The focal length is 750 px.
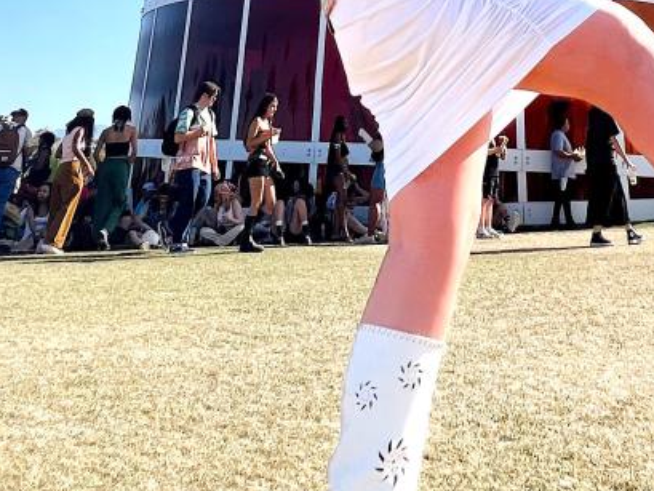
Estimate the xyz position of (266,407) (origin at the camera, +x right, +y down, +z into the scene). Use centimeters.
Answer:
(-17, 50, 260)

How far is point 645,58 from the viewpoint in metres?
1.13

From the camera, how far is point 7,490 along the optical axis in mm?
2072

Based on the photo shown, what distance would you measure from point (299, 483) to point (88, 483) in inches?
20.0

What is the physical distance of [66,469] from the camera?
2.17 meters

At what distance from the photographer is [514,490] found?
5.79 ft

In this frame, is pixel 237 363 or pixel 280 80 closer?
pixel 237 363

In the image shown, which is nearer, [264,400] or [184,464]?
[184,464]

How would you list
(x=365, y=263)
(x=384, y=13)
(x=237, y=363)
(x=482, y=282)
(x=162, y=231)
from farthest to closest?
(x=162, y=231) → (x=365, y=263) → (x=482, y=282) → (x=237, y=363) → (x=384, y=13)

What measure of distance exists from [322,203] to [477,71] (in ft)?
34.8

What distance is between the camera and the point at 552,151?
11.4m

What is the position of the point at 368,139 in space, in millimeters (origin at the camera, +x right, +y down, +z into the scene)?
(651, -1619, 11388)

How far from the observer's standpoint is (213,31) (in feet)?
45.7

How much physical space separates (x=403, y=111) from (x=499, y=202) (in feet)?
36.0

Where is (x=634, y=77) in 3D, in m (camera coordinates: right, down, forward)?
(0.50, -0.27, 1.13)

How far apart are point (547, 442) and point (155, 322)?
2709 mm

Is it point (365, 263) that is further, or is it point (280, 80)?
point (280, 80)

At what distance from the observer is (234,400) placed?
2695mm

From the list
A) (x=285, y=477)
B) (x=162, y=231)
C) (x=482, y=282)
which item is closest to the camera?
(x=285, y=477)

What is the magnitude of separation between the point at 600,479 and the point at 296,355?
173 centimetres

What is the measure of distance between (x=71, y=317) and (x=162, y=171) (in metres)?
10.1

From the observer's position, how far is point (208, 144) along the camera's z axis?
8919mm

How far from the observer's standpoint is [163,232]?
11517mm
